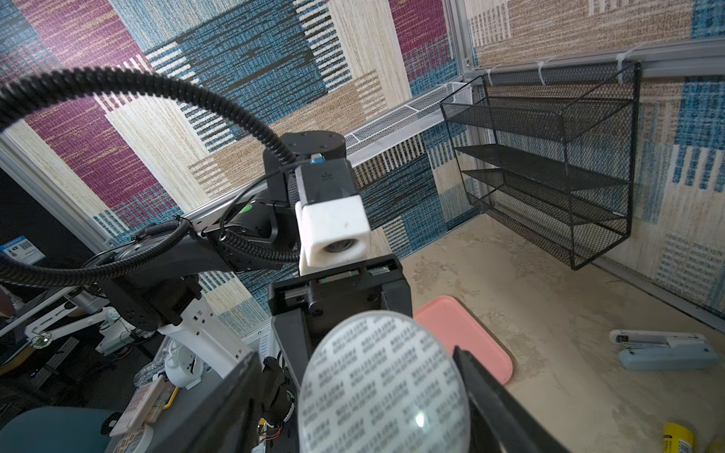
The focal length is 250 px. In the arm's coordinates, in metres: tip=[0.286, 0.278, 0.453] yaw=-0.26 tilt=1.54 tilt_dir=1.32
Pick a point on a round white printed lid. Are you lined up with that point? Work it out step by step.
Round white printed lid: pixel (381, 398)
Spot straight below the gripper: (359, 369)
Error right in the picture ≈ 0.008 m
Error up in the picture ≈ -0.012 m
Picture right, in the arm's axes = (cos(yaw), sin(yaw)) = (cos(-0.26), sin(-0.26)) = (0.966, -0.257)
Picture up, in the arm's axes = (-sin(yaw), cos(yaw)) = (0.257, 0.966)
Move = error right × picture right + error up × picture up = 0.008 × (0.966, -0.257) + (-0.012) × (0.257, 0.966) = (0.005, -0.014) m
Goal = tip + move = (0.286, 0.278) + (0.005, -0.014) = (0.291, 0.264) m
Distance to move = √(0.005² + (-0.014)²) = 0.015 m
Lined up (within 0.02 m)? 0.015 < 0.02, so yes
